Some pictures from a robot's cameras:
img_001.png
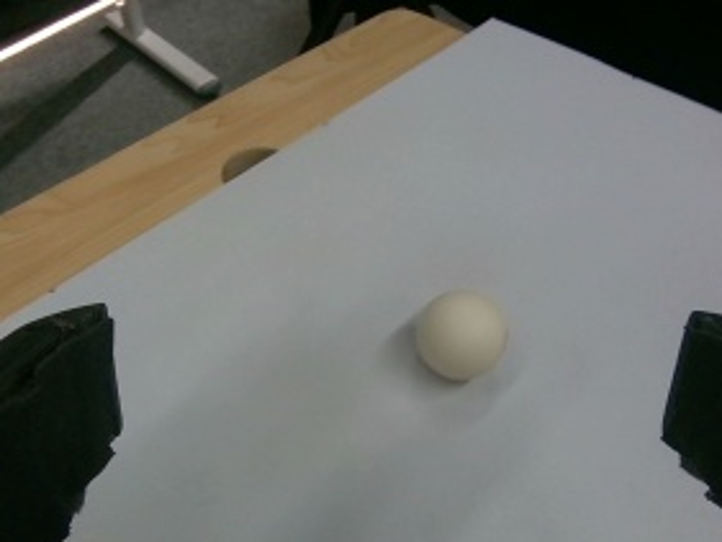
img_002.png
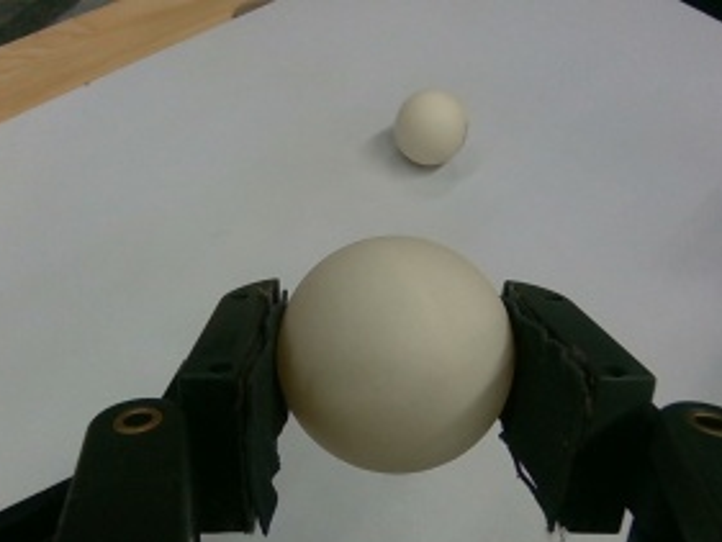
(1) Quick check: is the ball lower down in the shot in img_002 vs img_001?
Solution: no
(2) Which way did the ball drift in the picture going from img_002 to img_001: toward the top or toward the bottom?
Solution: toward the bottom
